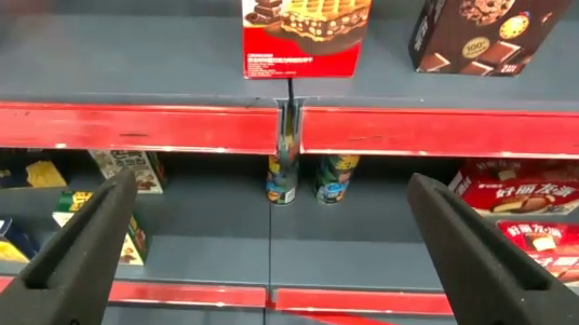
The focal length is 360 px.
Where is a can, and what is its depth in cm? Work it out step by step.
Location: (338, 165)
Opposite edges: (318, 171), (349, 182)
Size in the image = √((349 - 318)² + (182 - 171)²) = 33 px
Real size ≈ 6.3 cm
Depth = focal length × real size / size in the image = 360 × 6.3 / 33 = 68.7 cm
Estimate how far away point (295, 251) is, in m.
0.69
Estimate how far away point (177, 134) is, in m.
0.31
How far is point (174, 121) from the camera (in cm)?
30.8
